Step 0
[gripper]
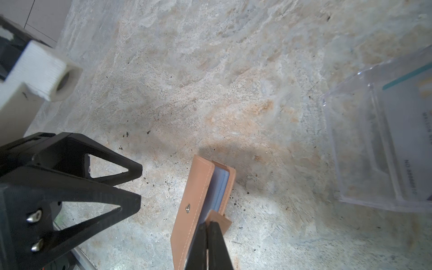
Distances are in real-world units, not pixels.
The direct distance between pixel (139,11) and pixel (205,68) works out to 21.0 cm.
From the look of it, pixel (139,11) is 30.6 cm from the camera.
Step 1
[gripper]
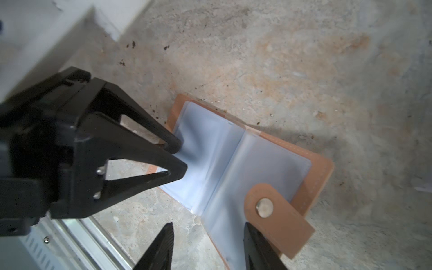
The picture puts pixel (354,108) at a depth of 13.2 cm.
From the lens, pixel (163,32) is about 17.9 cm away.
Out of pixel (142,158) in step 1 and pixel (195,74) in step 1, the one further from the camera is pixel (195,74) in step 1.
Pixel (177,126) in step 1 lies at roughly 17.4 cm from the camera.
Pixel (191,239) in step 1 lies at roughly 17.6 cm from the camera.
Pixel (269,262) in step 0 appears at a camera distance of 16.9 cm.
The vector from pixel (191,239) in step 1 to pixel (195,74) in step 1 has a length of 17.7 cm.
